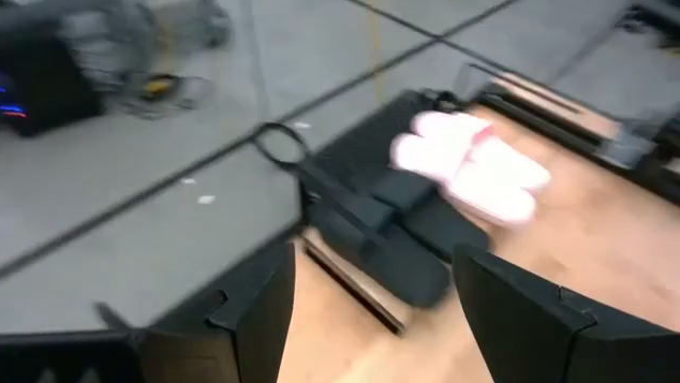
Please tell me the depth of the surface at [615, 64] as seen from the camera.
8.3 feet.
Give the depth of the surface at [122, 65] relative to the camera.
7.7 feet.
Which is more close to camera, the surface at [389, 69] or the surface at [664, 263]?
The surface at [664, 263].
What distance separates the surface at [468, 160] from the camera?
2.0 feet.
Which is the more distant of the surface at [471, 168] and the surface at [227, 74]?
The surface at [227, 74].
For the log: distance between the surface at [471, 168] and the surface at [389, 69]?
7.0 feet.
